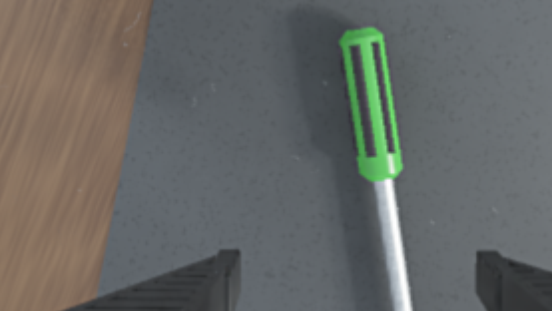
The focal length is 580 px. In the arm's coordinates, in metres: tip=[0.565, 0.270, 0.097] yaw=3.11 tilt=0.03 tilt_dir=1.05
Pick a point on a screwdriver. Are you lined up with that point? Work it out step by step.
Screwdriver: pixel (377, 148)
Spot straight below the gripper: (350, 203)
Offset right in the picture ≈ 0.009 m
Offset up in the picture ≈ 0.025 m
Picture right, in the arm's axes = (cos(yaw), sin(yaw)) = (cos(3.11), sin(3.11)) = (-1.000, 0.032)
Picture up, in the arm's axes = (-sin(yaw), cos(yaw)) = (-0.032, -1.000)
Move = offset right × picture right + offset up × picture up = 0.009 × (-1.000, 0.032) + 0.025 × (-0.032, -1.000) = (-0.010, -0.025) m
Goal = tip + move = (0.565, 0.270) + (-0.010, -0.025) = (0.555, 0.245) m
Distance to move = √((-0.010)² + (-0.025)²) = 0.027 m
Lined up (within 0.02 m)? 0.027 ≥ 0.02, so no
